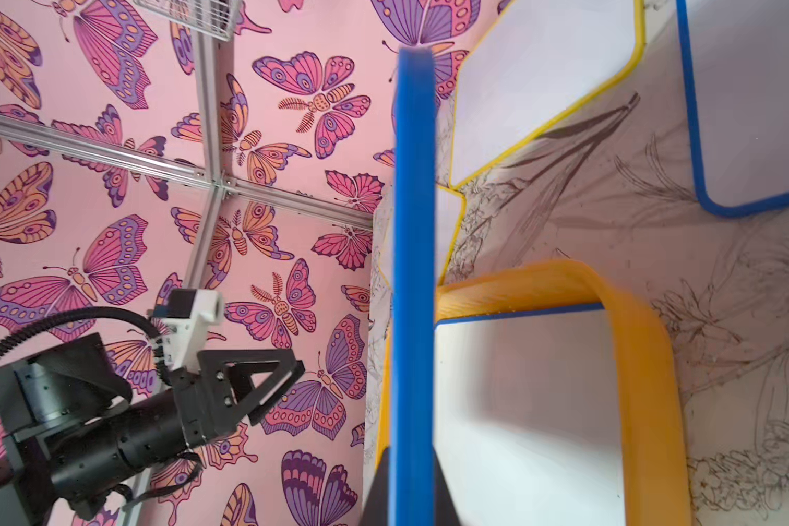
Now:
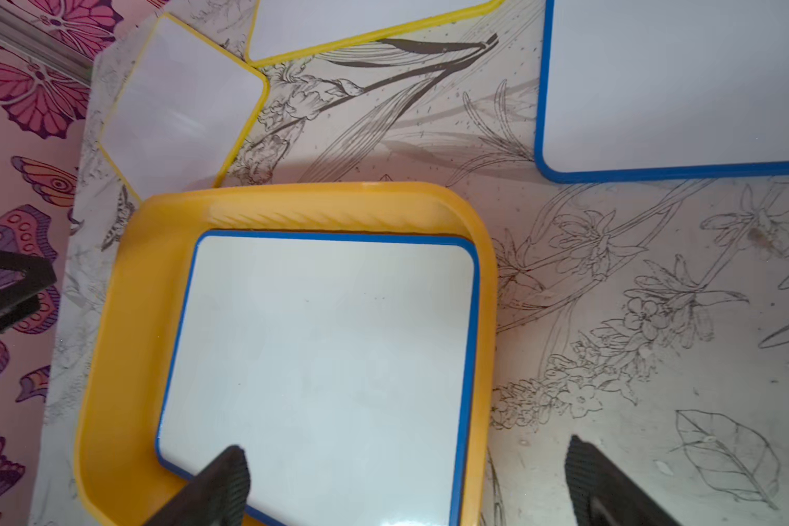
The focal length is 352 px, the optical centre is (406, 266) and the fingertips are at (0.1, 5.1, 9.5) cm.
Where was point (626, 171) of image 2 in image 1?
out of view
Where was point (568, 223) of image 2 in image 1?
[758, 259]
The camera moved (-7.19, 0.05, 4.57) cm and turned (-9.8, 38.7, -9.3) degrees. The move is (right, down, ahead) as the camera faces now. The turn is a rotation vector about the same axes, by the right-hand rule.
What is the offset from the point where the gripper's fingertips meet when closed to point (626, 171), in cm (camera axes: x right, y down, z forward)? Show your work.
Same point in image 1: out of view, so can't triangulate
Depth ≈ 21.5 cm
Right of the camera ≈ 13.5 cm
Down from the camera ≈ -5.4 cm
Offset = (right, down, depth) - fingertips = (13.5, -5.4, 21.5) - (0.1, 5.1, 9.5) = (13.4, -10.5, 12.0) cm
Between the fingers? no
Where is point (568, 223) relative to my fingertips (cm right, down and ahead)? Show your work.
Same point in image 1: (758, 259)
Lens distortion: small
Without the rotation = (758, 259) rotated by (9.8, -38.7, 9.3) degrees = (448, 232)
Shift in x = 448 - 568 = -120 px
Pixels from centre = 448 - 406 = 42 px
Depth = (focal length × move right - pixels from centre × move ahead) / shift = (352 × (-7.19) - 42 × 4.57) / (-120) = (-2530.88 - 191.94) / (-120) = -2722.82 / (-120) = 22.7 cm
Right of the camera ≈ 10.5 cm
Down from the camera ≈ -2.6 cm
Offset = (right, down, depth) - fingertips = (10.5, -2.6, 22.7) - (0.1, 5.1, 9.5) = (10.4, -7.7, 13.2) cm
Between the fingers? no
